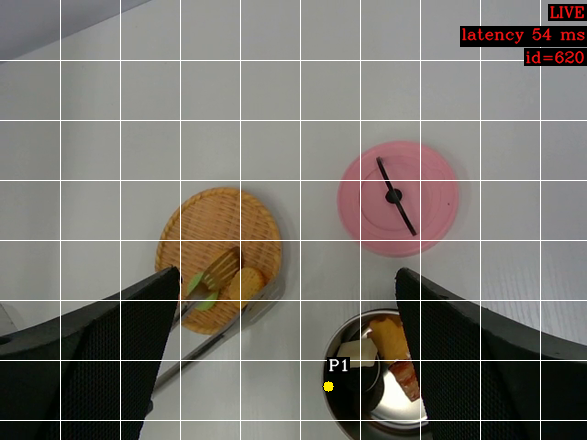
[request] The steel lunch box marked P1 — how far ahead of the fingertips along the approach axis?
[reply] approximately 16 mm
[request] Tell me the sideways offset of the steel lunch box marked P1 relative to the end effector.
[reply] 36 mm to the right
